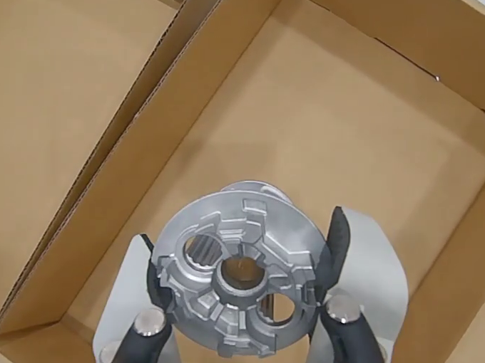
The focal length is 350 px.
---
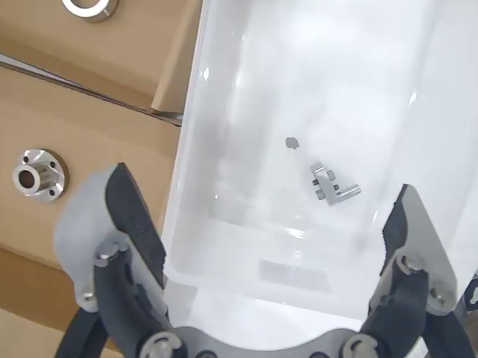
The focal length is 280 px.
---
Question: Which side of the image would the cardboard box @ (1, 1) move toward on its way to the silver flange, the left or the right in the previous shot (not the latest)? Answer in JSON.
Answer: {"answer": "right"}

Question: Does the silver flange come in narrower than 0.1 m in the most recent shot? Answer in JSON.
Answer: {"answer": true}

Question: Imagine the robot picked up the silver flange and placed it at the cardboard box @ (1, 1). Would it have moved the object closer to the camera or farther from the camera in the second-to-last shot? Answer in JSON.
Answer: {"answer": "farther"}

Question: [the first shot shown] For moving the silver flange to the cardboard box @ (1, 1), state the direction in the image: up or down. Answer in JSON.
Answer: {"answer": "up"}

